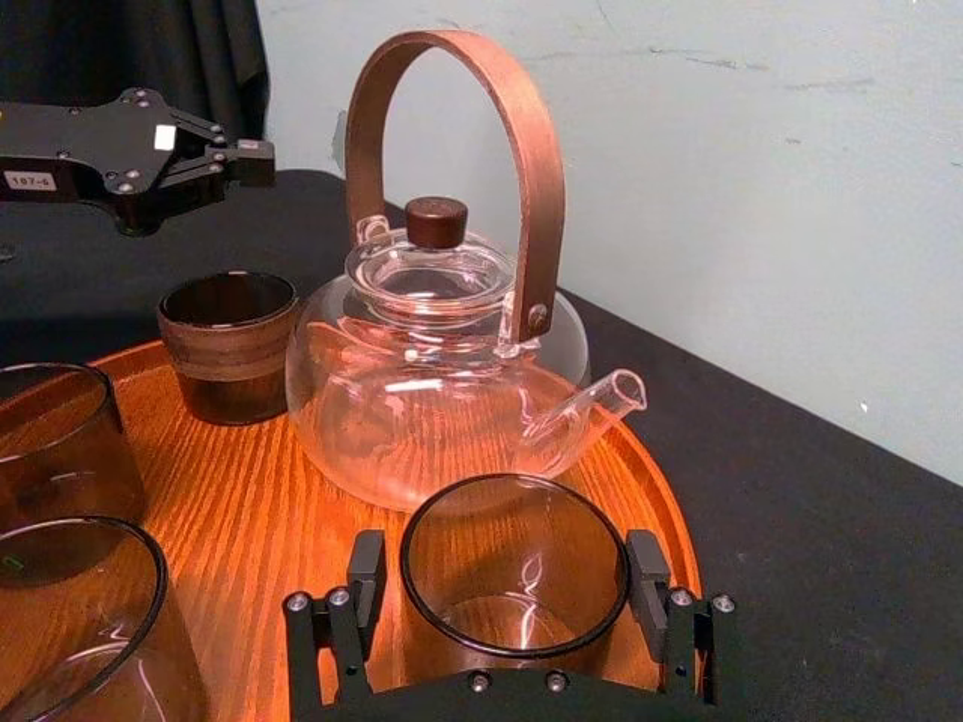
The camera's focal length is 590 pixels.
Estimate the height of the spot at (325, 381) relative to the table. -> 58 mm.
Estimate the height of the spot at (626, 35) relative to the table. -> 187 mm.
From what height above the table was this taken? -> 196 mm.
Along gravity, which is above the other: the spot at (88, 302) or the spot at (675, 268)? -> The spot at (675, 268).
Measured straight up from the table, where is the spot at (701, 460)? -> 0 mm.
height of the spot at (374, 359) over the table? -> 72 mm.
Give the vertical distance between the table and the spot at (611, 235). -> 55 mm.
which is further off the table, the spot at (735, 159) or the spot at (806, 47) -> The spot at (806, 47).
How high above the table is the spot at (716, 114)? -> 149 mm.
